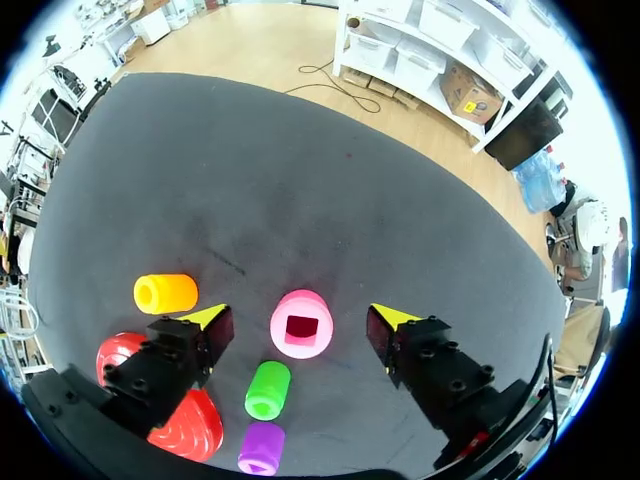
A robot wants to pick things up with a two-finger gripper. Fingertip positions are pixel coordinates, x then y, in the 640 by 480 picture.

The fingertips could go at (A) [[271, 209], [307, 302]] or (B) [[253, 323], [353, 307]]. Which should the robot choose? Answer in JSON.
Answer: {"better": "B", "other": "finger_hits_object"}

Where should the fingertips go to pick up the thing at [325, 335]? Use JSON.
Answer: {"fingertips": [[262, 312], [344, 324]]}

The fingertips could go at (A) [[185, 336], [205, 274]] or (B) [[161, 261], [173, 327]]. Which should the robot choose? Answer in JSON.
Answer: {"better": "B", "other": "slips"}

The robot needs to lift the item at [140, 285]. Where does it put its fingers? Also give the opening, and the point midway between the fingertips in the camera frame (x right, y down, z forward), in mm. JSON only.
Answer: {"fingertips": [[168, 262], [175, 324]], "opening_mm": 50, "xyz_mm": [-107, 47, 137]}

